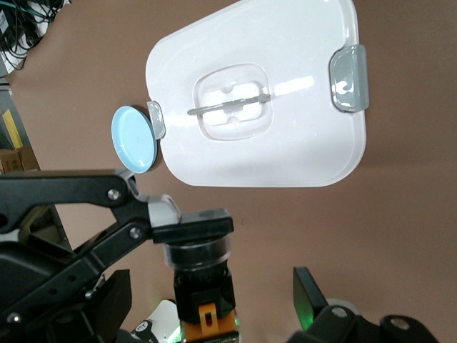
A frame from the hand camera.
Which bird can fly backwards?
The hummingbird
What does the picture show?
Black robot arm parts reach over a brown surface holding a white lidded container and a small light blue round dish.
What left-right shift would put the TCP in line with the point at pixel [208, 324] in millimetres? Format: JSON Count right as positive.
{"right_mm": -8}
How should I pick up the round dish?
Grip it gently by its rim and lift it clear of the latch beside it.
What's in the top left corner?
It's a tangle of dark cables.
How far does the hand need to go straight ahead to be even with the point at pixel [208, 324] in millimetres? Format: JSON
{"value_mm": 74}
